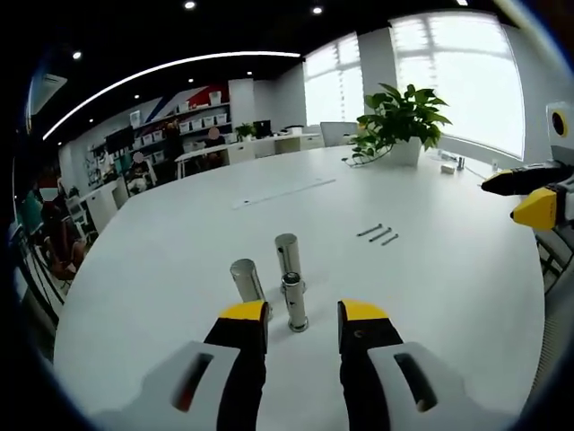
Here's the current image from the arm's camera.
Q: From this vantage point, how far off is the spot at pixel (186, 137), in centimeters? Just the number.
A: 401.0
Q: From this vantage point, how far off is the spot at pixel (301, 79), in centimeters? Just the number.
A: 381.9
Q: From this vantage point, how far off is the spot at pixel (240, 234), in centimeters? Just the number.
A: 30.0
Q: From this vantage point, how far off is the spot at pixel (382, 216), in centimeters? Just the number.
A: 31.7
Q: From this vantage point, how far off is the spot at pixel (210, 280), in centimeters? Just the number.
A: 20.7
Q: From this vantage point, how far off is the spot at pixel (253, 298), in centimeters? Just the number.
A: 14.1
